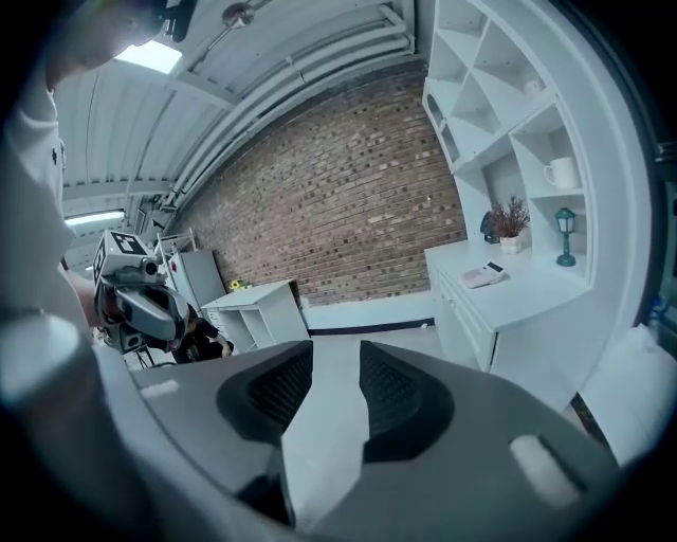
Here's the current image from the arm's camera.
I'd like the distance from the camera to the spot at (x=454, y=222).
1.141 m

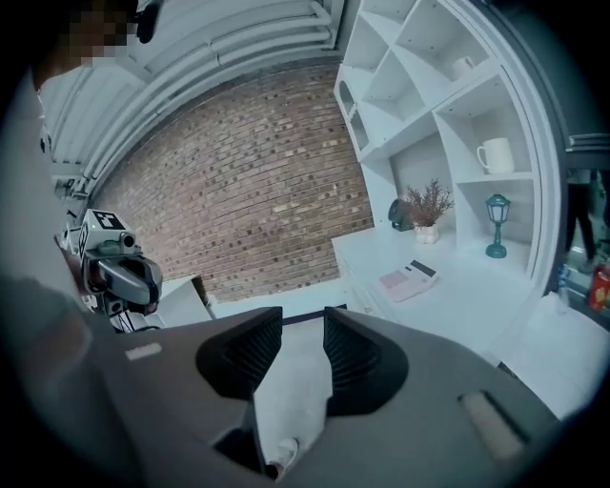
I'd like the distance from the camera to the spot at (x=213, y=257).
1.239 m

